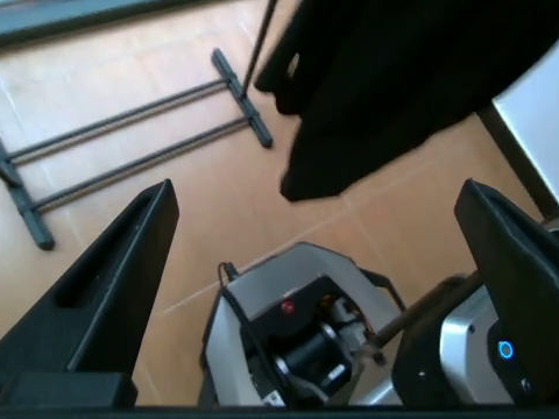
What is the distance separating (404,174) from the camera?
4.833ft

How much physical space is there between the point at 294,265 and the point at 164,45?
0.91m

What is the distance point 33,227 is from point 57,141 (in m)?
0.27

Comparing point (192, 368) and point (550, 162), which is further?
point (550, 162)

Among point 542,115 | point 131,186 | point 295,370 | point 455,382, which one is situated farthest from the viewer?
point 542,115

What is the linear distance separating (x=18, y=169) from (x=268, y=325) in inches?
32.95

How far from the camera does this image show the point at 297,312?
954mm

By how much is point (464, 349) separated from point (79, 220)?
107.6cm

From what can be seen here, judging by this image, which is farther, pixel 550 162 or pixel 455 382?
pixel 550 162

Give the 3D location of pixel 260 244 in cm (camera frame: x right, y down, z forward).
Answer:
(-6.2, 11.4, 123.6)

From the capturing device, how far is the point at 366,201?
138.9 centimetres

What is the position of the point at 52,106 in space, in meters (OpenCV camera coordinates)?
(-0.688, -0.314, 1.167)

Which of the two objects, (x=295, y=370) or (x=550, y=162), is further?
(x=550, y=162)

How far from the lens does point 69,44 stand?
4.051 feet

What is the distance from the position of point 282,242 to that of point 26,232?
2.419 feet

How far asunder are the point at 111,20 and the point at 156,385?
1.18 meters

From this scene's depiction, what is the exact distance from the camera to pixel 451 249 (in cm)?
143.6

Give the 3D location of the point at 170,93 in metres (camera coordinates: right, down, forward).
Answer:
(-0.366, -0.391, 1.286)

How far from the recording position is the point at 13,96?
114.4 cm

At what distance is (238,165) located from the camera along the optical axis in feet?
4.23

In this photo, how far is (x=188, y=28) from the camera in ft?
4.51

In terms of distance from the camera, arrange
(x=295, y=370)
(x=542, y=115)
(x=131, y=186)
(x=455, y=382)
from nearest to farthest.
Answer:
(x=455, y=382) < (x=295, y=370) < (x=131, y=186) < (x=542, y=115)

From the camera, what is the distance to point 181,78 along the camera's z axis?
131.2 centimetres
